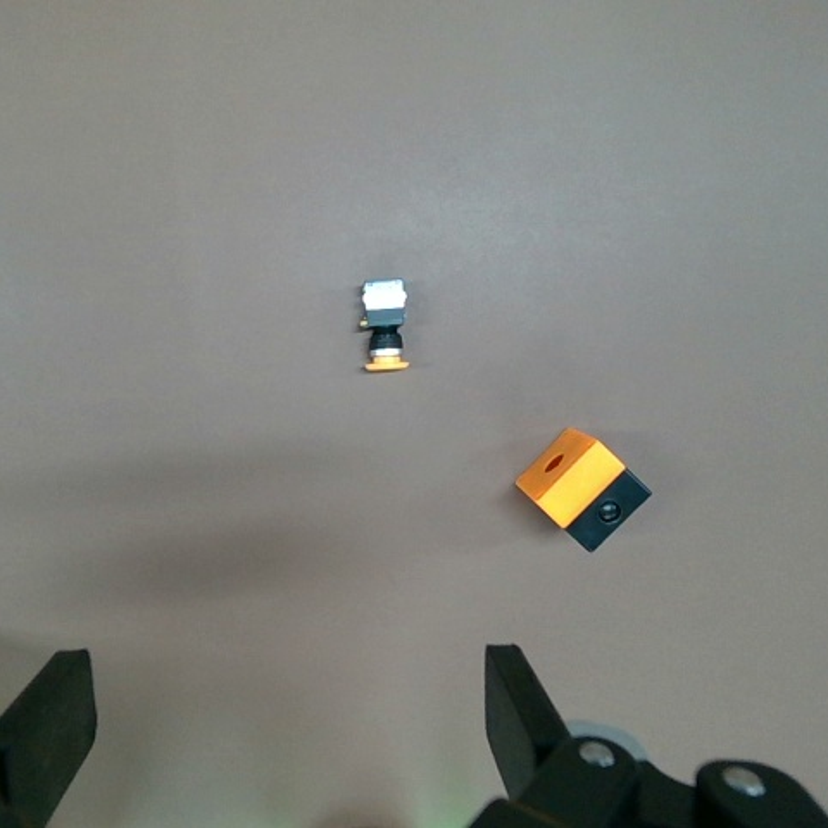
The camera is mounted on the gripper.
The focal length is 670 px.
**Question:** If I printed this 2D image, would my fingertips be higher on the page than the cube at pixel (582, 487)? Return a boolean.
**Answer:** False.

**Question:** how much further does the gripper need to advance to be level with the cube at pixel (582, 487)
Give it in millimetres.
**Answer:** The cube at pixel (582, 487): 370 millimetres.

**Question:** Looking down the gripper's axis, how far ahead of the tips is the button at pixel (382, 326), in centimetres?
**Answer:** Roughly 42.3 centimetres ahead of the tips.

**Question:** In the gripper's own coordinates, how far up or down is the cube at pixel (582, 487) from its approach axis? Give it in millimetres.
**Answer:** In the tool frame, the vertical correction needed to align with the cube at pixel (582, 487) is 40 millimetres down.

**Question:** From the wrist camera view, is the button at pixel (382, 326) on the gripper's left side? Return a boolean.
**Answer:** false

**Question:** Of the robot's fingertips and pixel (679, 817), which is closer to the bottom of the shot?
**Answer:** Pixel (679, 817) is closer to the bottom edge than the robot's fingertips.

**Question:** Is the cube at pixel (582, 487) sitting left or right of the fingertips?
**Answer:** I'm going with right.

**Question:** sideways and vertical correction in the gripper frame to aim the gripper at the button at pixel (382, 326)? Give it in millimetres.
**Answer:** It's 56 millimetres right and 89 millimetres up in the gripper's frame.

